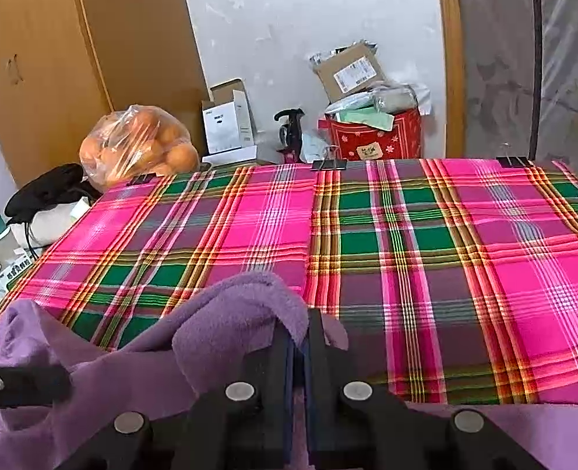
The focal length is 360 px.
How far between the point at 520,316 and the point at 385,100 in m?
0.90

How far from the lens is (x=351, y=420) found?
0.07 metres

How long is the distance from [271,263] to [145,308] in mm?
133

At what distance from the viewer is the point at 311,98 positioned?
1.31 metres

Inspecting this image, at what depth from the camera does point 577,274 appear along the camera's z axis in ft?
0.82

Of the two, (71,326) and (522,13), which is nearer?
(71,326)

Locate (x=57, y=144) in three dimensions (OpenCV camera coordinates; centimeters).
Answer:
(-81.6, -31.0, 104.3)

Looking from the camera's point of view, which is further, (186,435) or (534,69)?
(534,69)

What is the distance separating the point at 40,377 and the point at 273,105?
4.446 feet

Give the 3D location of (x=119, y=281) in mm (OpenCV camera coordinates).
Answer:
(-191, 53, 370)

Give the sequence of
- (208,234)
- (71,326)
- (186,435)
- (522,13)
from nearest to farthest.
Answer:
1. (186,435)
2. (71,326)
3. (208,234)
4. (522,13)

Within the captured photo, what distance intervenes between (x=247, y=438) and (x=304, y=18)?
1336mm

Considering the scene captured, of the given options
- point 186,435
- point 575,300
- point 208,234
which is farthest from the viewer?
point 208,234

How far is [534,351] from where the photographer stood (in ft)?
0.69

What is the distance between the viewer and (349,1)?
1.04 meters

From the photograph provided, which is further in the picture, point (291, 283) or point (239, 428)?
point (291, 283)

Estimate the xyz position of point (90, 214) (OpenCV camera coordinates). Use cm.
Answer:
(-33.1, -3.2, 53.2)

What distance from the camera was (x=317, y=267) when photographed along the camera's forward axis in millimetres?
335

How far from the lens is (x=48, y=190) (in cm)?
72.6

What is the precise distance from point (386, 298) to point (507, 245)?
0.459 ft

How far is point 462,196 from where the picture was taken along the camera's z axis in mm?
383

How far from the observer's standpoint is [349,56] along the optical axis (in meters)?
1.05

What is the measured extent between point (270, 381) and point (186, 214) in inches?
15.86
